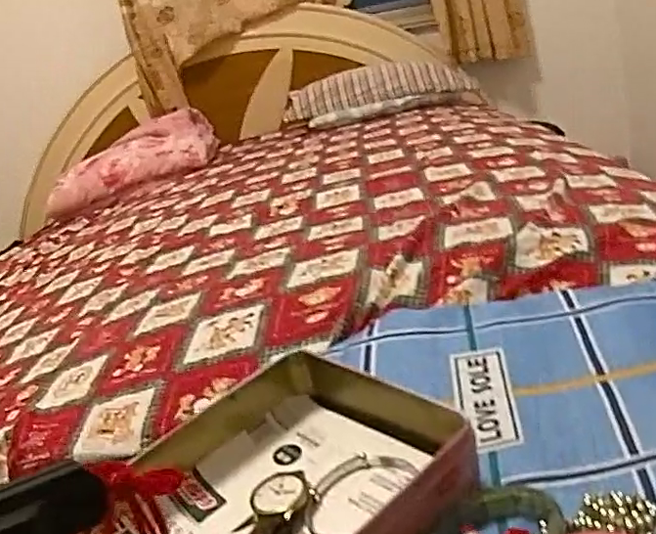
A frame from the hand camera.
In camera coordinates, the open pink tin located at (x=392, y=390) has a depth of 33.0 cm.
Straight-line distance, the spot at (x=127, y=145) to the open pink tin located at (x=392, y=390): 191.1 cm.
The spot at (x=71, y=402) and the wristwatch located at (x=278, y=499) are 35.7 cm apart.
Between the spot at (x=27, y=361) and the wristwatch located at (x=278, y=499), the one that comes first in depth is the wristwatch located at (x=278, y=499).
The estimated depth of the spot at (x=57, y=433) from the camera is 53.1 cm.
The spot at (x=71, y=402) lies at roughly 57.5 cm from the camera.
